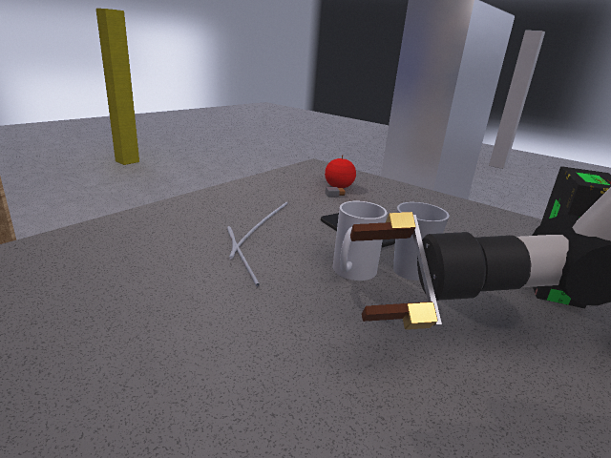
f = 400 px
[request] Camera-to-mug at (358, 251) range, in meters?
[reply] Maybe 0.572 m.
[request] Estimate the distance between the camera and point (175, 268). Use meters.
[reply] It's roughly 0.586 m from the lens.
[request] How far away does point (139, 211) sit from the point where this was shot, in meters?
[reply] I'd estimate 0.762 m.
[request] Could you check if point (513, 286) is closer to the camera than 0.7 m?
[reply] Yes
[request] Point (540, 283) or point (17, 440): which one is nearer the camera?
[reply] Point (17, 440) is nearer.
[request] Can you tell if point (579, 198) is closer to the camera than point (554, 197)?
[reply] Yes
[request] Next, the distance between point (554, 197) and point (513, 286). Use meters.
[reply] Approximately 0.266 m.
